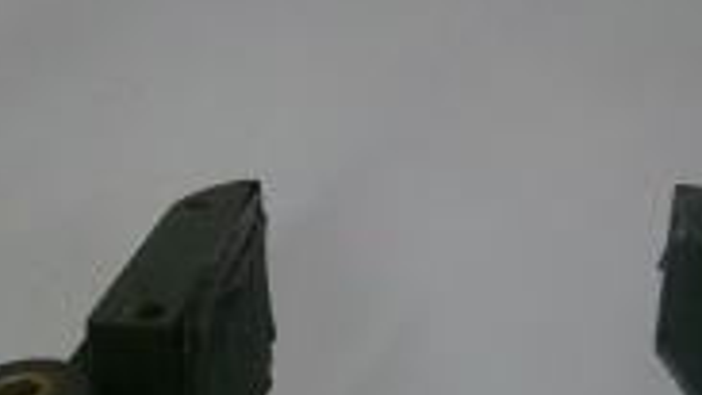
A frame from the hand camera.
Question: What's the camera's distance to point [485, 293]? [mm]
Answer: I'd estimate 191 mm.

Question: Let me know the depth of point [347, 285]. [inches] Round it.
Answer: The camera is 7 in from point [347, 285].

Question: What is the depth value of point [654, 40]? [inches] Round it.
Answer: It's 9 in away.

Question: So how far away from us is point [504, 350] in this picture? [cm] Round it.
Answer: Depth: 18 cm.

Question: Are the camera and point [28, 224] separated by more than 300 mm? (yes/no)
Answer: No

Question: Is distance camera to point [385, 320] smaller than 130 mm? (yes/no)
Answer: No

